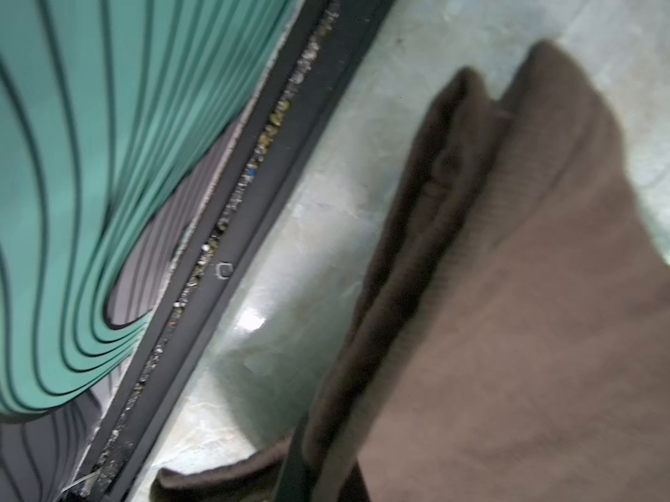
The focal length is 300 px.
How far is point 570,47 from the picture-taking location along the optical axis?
0.415ft

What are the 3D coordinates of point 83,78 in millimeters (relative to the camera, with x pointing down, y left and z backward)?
(-42, 66, -76)

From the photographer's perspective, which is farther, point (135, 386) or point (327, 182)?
point (135, 386)

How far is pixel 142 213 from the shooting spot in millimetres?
138

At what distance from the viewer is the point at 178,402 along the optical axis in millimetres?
185

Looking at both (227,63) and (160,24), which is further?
(227,63)

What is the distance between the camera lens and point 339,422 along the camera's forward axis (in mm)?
83

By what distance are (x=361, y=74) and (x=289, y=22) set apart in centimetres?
6.7

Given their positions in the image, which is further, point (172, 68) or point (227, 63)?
point (227, 63)

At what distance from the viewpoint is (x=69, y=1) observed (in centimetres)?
6.4

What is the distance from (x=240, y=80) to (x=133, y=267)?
10.9 cm

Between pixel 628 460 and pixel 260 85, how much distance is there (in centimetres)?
26.4

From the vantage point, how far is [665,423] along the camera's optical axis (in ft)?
0.493

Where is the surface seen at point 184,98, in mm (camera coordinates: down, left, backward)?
(-57, 61, -119)

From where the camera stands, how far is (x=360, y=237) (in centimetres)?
15.0

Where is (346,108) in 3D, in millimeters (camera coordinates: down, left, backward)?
(-59, -4, -136)

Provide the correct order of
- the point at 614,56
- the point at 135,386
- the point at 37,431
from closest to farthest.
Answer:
the point at 614,56, the point at 37,431, the point at 135,386

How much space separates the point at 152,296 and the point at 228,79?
5.87 inches

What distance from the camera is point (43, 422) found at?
16.1 centimetres

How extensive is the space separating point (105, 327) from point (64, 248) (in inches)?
3.31

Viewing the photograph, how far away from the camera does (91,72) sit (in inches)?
3.05

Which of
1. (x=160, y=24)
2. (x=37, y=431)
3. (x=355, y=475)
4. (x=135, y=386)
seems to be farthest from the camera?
(x=135, y=386)

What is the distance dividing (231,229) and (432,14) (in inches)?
6.04
